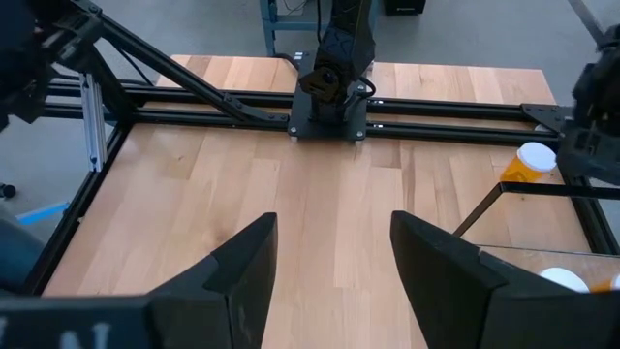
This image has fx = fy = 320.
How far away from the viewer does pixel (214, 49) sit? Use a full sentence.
Relative to the camera, pixel (214, 49) sits at a depth of 2061 millimeters.
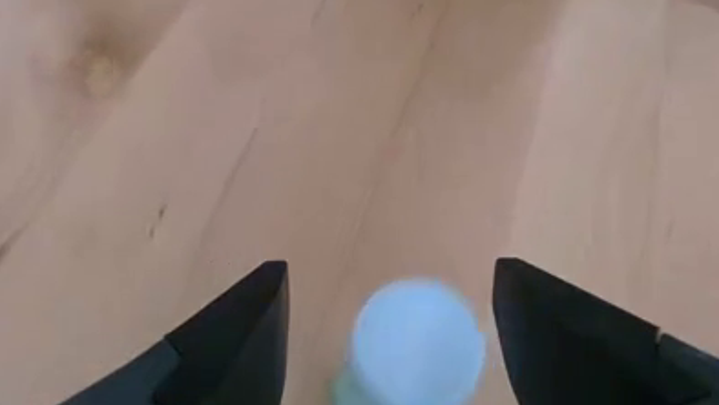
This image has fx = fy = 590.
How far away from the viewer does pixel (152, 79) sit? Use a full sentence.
Relative to the camera, pixel (152, 79) sits at a depth of 207 millimeters.
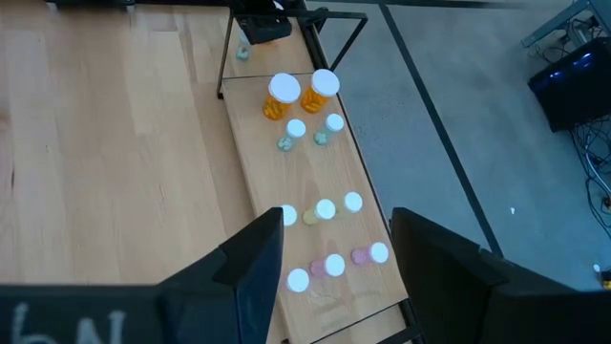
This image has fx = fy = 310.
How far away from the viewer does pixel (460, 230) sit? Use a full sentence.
Relative to the camera, pixel (460, 230) sits at a depth of 1803 millimeters.
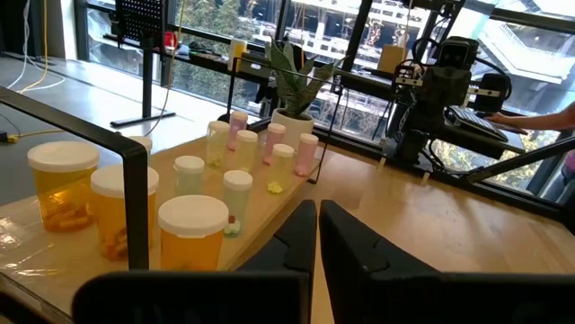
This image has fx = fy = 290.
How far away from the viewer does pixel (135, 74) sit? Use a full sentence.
Relative to the camera, pixel (135, 74) sits at a depth of 3808 millimeters.
